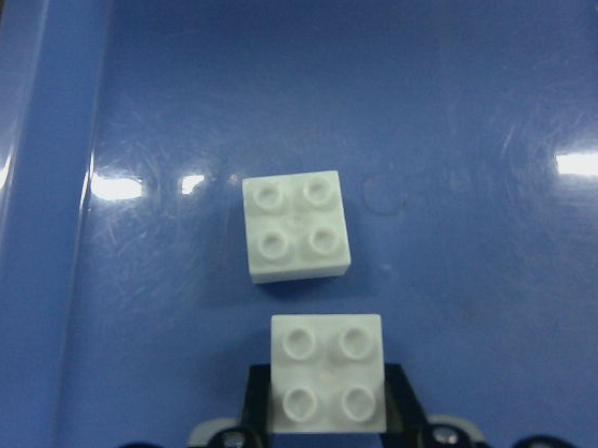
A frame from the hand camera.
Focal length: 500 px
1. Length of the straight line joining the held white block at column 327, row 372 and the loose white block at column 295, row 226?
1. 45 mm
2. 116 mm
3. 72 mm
1
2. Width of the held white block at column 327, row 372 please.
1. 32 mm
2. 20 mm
1
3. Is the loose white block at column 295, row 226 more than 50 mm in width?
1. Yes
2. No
2
